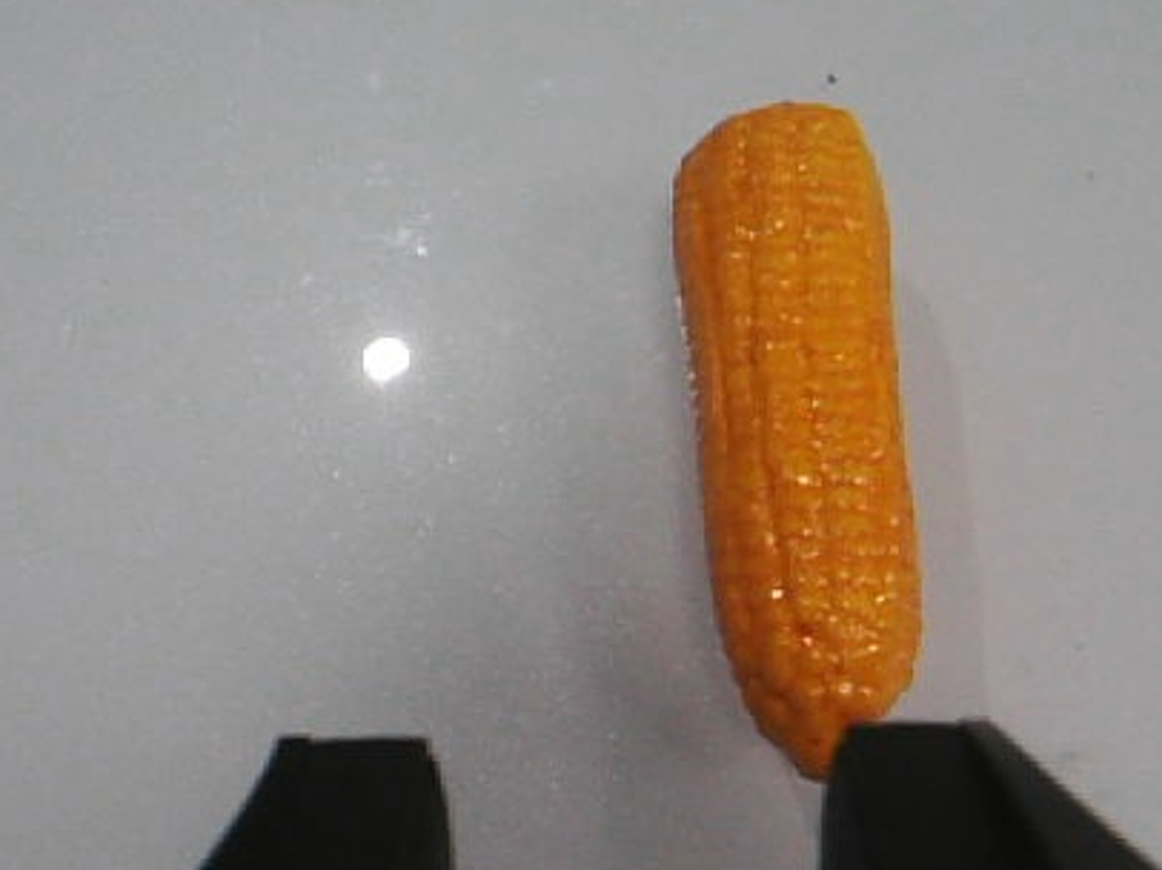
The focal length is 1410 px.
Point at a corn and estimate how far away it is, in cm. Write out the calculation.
Position in the image: (779, 207)
Endpoints: (702, 449), (902, 431)
Apparent size = √((902 − 702)² + (449 − 431)²) = 201 px
Actual size ≈ 3.7 cm
Depth = focal length × actual size ÷ apparent size = 1410 × 3.7 ÷ 201 = 26.0 cm
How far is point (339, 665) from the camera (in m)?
0.290
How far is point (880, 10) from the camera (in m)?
0.346
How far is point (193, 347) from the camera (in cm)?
32.8
